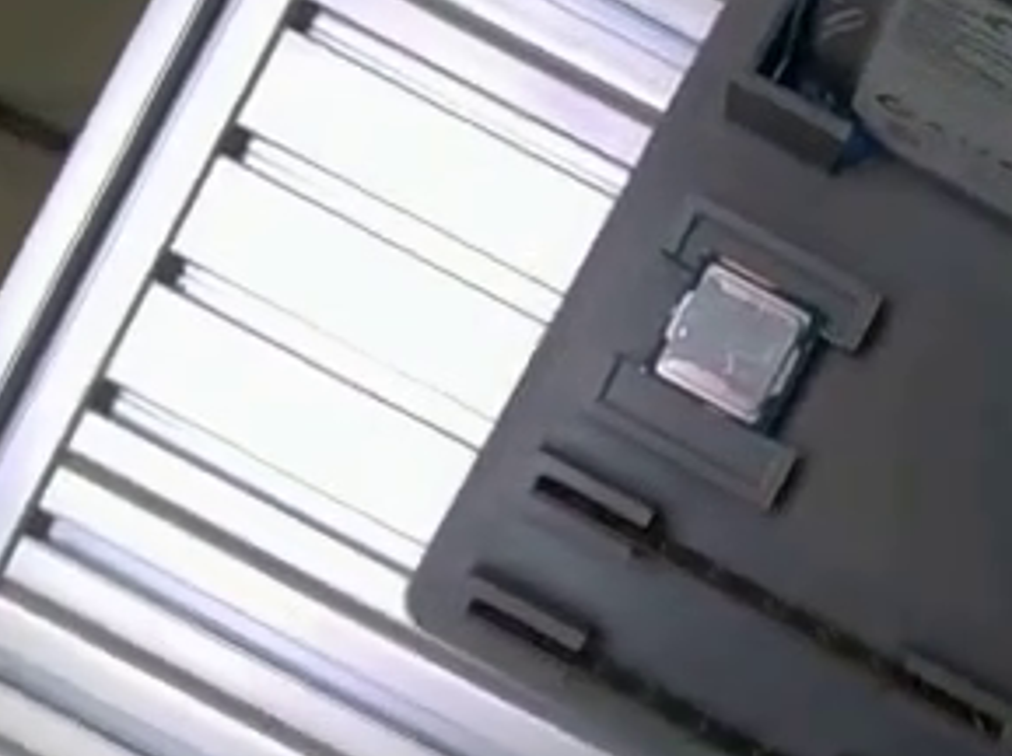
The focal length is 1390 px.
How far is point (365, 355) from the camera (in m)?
0.38
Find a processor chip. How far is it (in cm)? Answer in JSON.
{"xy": [733, 351], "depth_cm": 35.8}
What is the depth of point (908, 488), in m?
0.37
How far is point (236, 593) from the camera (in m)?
0.38
